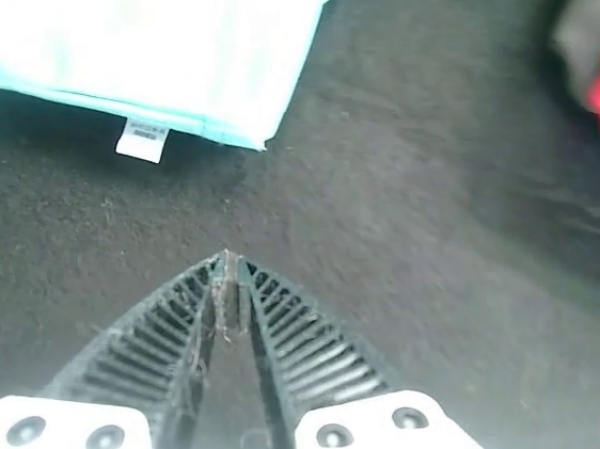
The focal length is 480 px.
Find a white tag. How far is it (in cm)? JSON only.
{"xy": [145, 141], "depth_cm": 17.5}
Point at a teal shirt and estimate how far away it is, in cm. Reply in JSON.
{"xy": [130, 17], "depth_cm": 16.6}
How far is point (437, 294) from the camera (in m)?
0.184
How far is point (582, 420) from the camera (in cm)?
19.1
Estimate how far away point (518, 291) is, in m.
0.187
